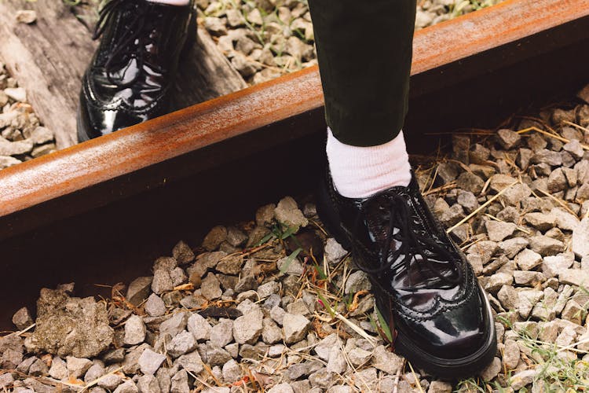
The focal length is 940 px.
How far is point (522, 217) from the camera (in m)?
1.114
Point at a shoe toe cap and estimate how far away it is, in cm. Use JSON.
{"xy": [455, 330], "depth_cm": 96.2}
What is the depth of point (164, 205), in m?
1.075
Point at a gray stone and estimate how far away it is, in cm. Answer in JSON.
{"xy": [70, 325], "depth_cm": 102.9}
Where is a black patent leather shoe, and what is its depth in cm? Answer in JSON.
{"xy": [415, 277], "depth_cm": 100.0}
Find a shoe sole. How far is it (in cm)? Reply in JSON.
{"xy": [406, 344], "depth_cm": 98.9}
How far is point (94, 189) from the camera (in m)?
0.991
